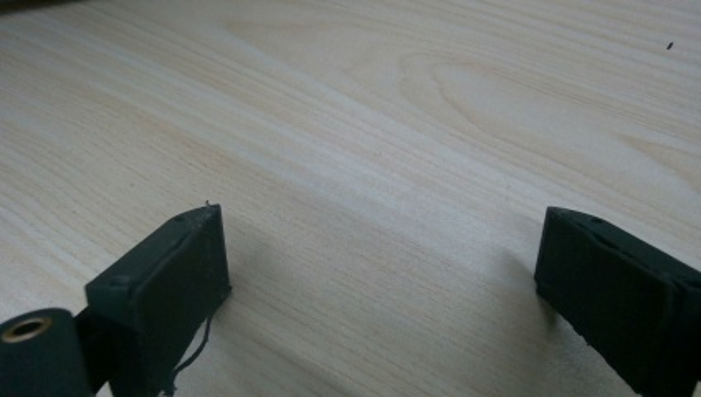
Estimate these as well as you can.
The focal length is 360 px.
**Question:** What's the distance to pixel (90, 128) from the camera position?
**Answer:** 12.5 cm.

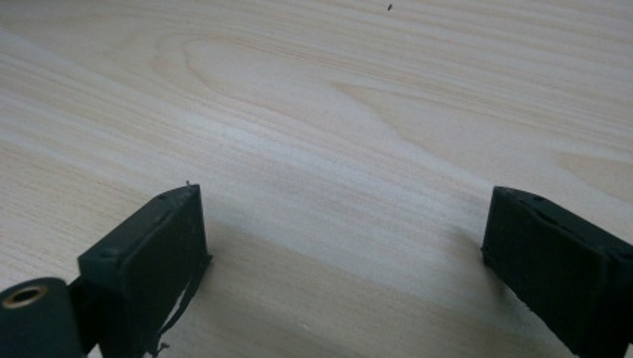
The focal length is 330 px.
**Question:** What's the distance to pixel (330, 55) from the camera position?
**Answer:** 14.1 cm.

